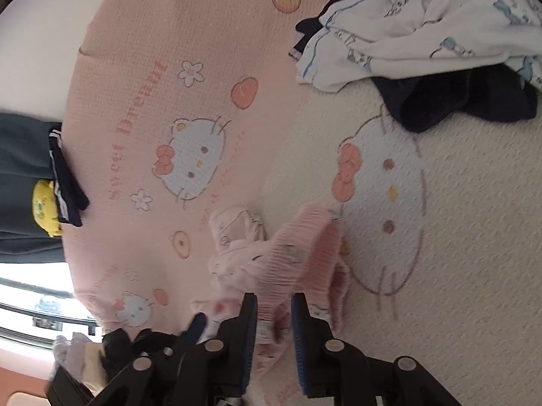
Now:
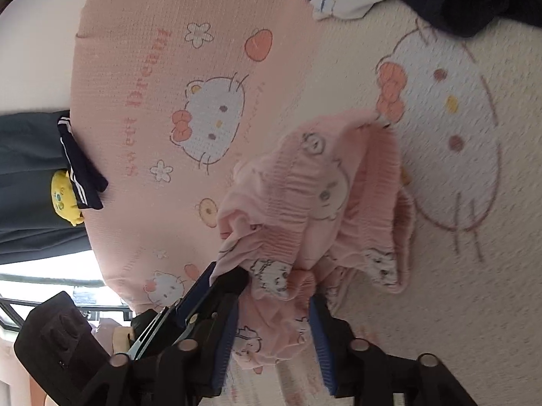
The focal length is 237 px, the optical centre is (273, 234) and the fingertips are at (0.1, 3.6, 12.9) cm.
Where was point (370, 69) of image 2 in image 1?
[334, 146]
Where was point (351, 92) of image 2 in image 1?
[316, 164]
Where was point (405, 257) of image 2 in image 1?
[339, 311]
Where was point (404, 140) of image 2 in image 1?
[349, 217]
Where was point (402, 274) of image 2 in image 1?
[336, 322]
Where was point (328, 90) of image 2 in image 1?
[298, 156]
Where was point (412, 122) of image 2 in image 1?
[358, 204]
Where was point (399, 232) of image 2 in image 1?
[335, 293]
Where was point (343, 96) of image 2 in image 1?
[308, 166]
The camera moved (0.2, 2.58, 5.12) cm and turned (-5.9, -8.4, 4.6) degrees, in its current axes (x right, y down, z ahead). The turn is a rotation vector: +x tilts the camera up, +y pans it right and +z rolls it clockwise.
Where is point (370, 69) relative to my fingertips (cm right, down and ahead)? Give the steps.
Same point in image 1: (334, 146)
Lens distortion: too large to triangulate
Depth by eye ≈ 16.2 cm
Right of the camera ≈ 8.8 cm
Down from the camera ≈ -15.0 cm
Offset = (right, down, depth) − fingertips = (8.8, -15.0, 16.2) − (0.1, 3.6, 12.9) = (8.7, -18.6, 3.3) cm
Between the fingers? no
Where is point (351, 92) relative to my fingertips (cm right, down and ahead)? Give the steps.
Same point in image 1: (316, 164)
Lens distortion: too large to triangulate
Depth by eye ≈ 18.7 cm
Right of the camera ≈ 7.5 cm
Down from the camera ≈ -13.6 cm
Offset = (right, down, depth) − fingertips = (7.5, -13.6, 18.7) − (0.1, 3.6, 12.9) = (7.4, -17.2, 5.8) cm
Between the fingers? no
